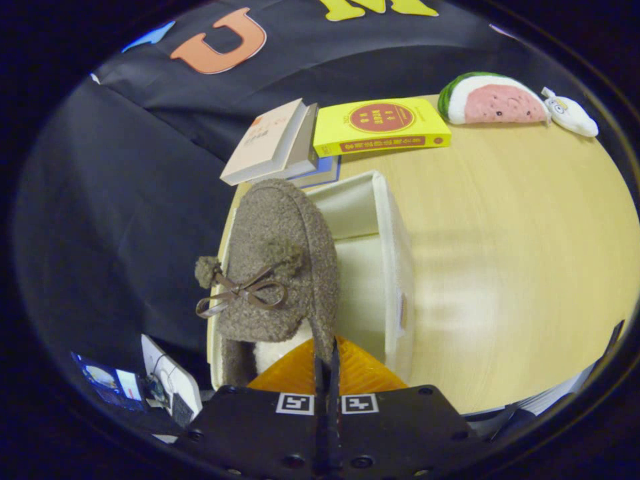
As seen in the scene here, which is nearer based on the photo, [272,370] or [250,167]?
[272,370]

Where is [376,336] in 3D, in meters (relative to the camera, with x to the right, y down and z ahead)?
(0.076, 0.152, 0.261)

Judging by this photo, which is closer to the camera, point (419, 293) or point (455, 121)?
point (419, 293)

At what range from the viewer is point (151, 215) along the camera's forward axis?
27.39 inches

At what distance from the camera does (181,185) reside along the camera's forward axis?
2.529 feet

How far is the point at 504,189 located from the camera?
0.252 metres

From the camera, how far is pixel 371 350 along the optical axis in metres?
0.256

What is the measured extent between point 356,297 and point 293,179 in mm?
299

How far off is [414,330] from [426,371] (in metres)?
0.079

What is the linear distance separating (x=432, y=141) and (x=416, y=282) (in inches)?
12.02

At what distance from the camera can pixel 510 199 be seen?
24.2cm

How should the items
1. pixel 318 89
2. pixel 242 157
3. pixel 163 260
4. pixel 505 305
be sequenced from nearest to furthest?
1. pixel 505 305
2. pixel 242 157
3. pixel 318 89
4. pixel 163 260

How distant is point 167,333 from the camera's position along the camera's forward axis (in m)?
0.732

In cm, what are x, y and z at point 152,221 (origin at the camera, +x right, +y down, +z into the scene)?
(-72.2, -9.3, 70.6)

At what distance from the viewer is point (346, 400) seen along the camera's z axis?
0.060 metres

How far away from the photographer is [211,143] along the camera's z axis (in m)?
0.776

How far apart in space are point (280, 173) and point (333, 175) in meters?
0.107

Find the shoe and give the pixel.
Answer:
(280,260)

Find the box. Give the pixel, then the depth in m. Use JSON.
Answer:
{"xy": [390, 267], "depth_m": 0.144}

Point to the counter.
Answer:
(520, 253)
